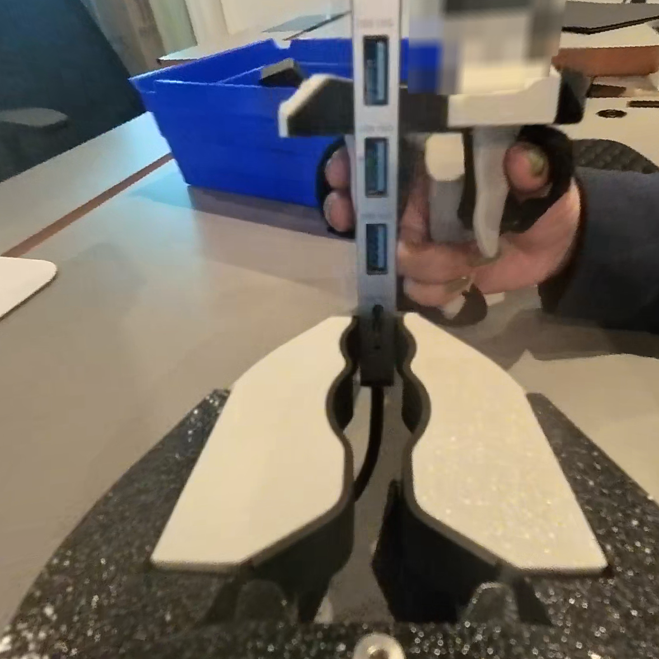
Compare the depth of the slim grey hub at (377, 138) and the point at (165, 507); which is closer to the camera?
The point at (165, 507) is nearer the lens.

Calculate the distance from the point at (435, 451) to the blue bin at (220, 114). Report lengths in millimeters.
Somewhere around 408 mm.

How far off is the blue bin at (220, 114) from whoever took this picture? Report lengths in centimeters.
Around 41 cm.

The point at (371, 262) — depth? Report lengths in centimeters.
Its depth is about 12 cm.

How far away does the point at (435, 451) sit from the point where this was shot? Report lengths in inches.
About 3 in.

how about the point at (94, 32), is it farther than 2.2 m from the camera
no

